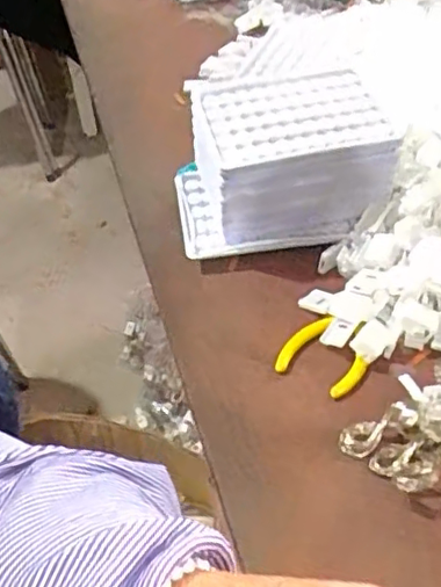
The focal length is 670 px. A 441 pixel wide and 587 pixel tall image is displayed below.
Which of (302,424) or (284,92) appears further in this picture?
(284,92)

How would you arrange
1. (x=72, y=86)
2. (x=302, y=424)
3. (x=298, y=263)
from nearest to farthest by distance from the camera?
(x=302, y=424) < (x=298, y=263) < (x=72, y=86)

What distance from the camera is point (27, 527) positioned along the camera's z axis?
26.6cm

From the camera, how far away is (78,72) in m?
2.042

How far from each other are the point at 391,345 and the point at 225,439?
124 millimetres

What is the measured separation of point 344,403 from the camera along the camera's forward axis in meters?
0.405

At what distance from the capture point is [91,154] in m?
2.205

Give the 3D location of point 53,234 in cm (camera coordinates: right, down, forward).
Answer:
(-44.2, -15.4, 182.0)

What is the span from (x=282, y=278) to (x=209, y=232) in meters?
0.064

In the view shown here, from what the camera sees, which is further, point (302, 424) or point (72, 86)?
point (72, 86)

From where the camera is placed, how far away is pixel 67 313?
162.4 centimetres

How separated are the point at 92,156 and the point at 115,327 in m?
0.891

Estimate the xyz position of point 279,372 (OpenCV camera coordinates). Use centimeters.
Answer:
(3.7, 5.0, 42.4)

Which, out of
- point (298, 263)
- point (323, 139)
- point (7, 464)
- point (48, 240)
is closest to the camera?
point (7, 464)

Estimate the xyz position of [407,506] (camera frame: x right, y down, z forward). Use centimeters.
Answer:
(10.1, 11.4, 35.4)

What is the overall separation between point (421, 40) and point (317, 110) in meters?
0.341

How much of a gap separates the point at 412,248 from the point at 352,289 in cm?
5.7

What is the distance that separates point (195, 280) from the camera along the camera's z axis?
49.8 centimetres

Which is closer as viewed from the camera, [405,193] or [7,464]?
[7,464]

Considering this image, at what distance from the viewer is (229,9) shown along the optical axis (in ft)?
2.869

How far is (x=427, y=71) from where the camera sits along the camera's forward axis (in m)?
0.769

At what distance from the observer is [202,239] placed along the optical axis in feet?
1.644

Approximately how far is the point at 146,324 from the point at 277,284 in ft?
2.883
